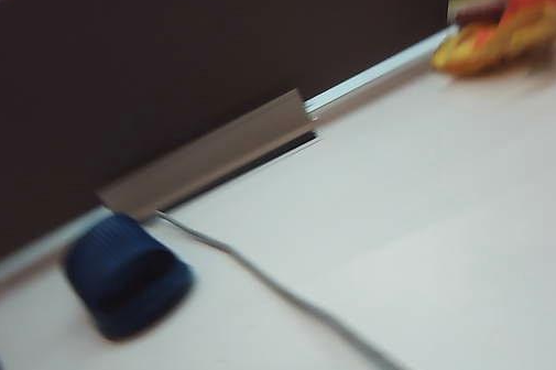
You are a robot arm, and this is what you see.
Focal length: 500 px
Query: Compared with 5 centimeters, is the resting slipper narrower? Yes or no?
Result: no
Query: Keeping the camera still, which direction would the resting slipper have to move to be centred left-to-right in the image? Answer left or right.
Result: right
